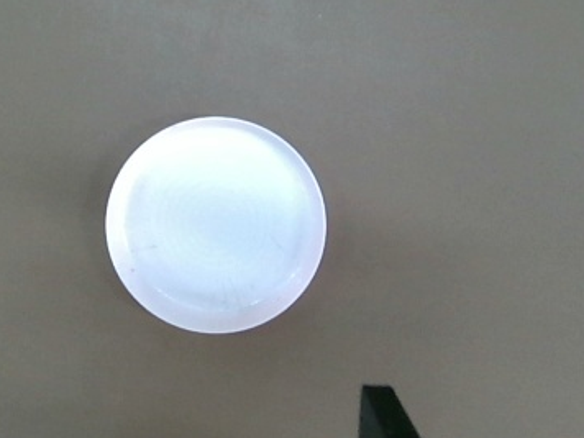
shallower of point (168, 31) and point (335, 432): point (168, 31)
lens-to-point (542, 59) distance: 55.0 centimeters
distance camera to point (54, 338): 55.7 centimeters
